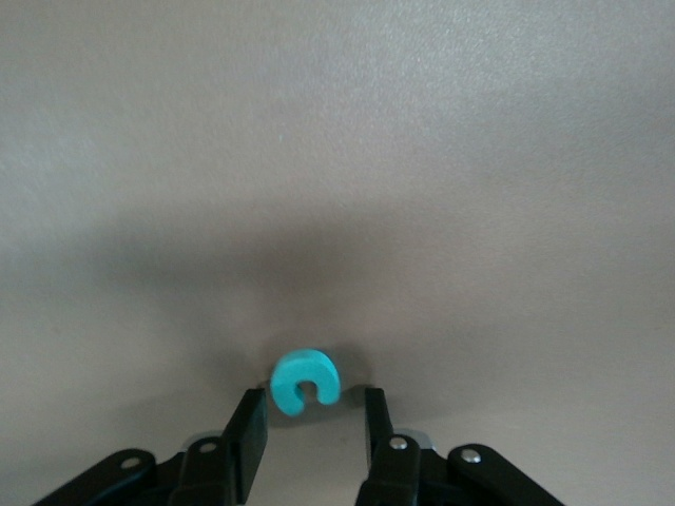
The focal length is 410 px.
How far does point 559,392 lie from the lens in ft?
0.528

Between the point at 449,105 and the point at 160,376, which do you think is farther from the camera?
the point at 160,376

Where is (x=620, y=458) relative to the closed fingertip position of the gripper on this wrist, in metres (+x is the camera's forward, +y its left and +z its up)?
(0.005, -0.127, -0.021)

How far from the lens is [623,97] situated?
0.439 ft

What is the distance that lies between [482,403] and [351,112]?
4.76 inches

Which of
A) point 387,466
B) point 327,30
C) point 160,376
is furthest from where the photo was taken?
point 160,376

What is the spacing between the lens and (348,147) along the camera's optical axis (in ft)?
0.445

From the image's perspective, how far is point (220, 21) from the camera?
125mm

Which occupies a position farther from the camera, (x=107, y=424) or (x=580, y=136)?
(x=107, y=424)

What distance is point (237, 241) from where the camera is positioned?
0.143 meters

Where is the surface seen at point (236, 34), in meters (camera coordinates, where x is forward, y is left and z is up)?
(0.126, 0.032, 0.070)

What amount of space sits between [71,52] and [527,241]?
16.3cm

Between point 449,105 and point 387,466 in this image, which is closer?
point 387,466

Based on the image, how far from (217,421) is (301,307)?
0.192 ft

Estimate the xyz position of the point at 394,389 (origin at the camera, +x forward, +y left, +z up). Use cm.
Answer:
(15.9, -2.1, -5.1)

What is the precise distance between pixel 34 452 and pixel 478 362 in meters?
0.179

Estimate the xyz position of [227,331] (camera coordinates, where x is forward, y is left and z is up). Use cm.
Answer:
(15.1, 4.2, -2.7)

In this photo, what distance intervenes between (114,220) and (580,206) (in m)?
0.162

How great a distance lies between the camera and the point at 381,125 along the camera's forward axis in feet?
0.441

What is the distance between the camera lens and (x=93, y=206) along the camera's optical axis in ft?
0.454

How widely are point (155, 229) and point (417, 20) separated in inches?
4.32

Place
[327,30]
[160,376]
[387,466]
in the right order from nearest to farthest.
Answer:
[387,466]
[327,30]
[160,376]

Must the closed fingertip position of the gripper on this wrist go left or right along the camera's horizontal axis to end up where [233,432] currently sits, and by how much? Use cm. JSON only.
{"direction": "left", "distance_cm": 2.3}

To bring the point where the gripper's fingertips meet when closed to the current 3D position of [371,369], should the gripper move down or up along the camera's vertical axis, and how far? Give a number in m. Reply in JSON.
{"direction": "up", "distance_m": 0.019}

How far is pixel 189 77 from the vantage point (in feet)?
0.423

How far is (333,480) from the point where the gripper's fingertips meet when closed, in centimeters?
3.1

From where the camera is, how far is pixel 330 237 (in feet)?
0.470
